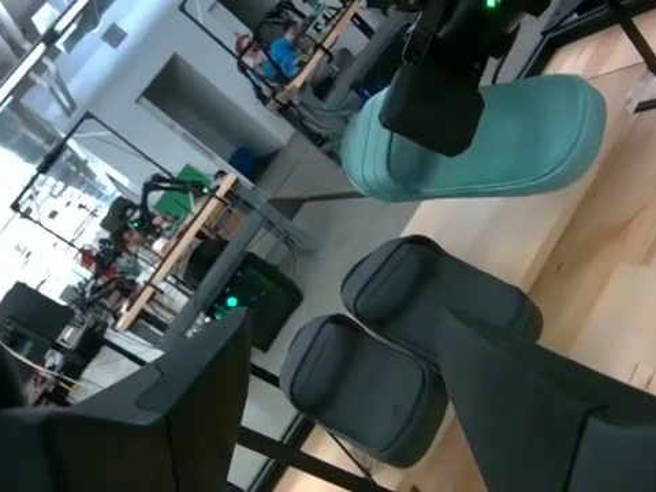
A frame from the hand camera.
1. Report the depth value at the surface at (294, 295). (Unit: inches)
~116.4 in
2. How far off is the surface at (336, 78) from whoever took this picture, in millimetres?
~3495 mm
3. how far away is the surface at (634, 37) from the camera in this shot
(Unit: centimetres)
~36.6 cm
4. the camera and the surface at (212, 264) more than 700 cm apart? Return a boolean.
false
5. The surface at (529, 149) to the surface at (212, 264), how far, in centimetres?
~313.4 cm
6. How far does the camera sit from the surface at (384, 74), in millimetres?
~3341 mm
